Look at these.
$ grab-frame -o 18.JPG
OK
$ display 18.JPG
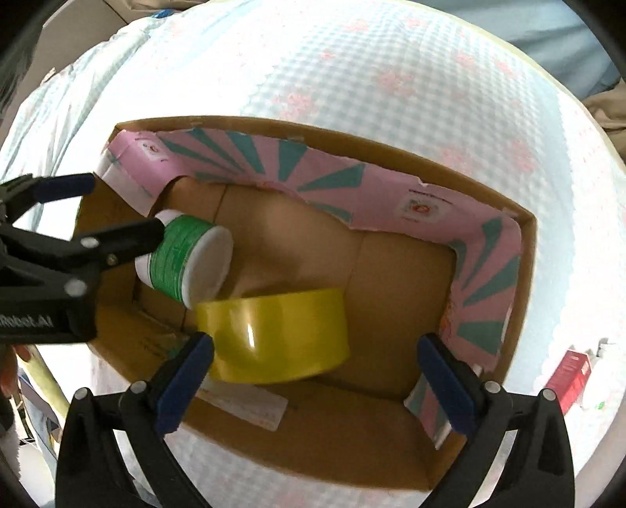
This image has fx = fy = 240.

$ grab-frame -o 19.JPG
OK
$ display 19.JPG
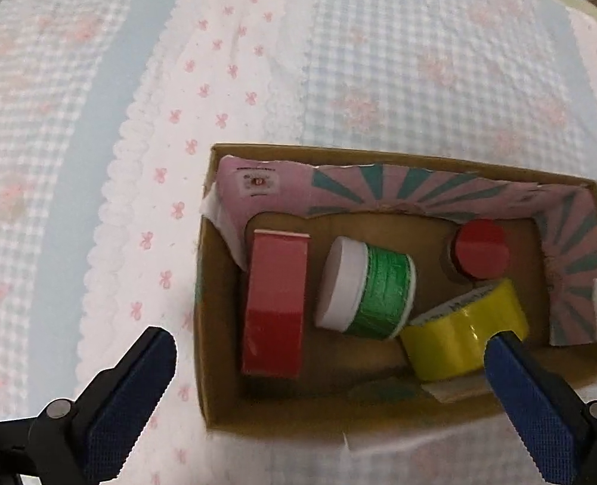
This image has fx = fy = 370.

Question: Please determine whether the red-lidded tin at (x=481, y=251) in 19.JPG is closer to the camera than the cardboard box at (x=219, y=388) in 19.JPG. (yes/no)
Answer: no

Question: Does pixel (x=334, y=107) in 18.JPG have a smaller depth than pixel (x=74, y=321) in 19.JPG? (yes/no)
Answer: yes

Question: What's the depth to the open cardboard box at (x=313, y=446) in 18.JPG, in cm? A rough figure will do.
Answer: 11 cm

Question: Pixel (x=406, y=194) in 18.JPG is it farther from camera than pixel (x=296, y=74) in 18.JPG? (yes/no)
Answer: no

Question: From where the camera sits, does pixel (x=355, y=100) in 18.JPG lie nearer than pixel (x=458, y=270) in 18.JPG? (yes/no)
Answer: no

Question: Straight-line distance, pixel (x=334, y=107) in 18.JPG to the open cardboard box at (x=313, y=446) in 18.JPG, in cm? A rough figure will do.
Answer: 27 cm

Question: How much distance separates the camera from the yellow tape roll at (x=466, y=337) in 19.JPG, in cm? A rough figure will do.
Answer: 22 cm

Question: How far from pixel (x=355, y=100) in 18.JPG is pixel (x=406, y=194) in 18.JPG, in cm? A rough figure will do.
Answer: 15 cm

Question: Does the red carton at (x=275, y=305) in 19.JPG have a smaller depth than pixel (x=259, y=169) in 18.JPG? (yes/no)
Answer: no

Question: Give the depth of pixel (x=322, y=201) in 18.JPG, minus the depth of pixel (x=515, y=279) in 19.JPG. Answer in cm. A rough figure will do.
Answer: -13 cm

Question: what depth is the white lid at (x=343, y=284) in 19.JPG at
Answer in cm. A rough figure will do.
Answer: 24 cm

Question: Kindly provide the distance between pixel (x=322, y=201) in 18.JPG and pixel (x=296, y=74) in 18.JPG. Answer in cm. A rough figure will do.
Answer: 18 cm

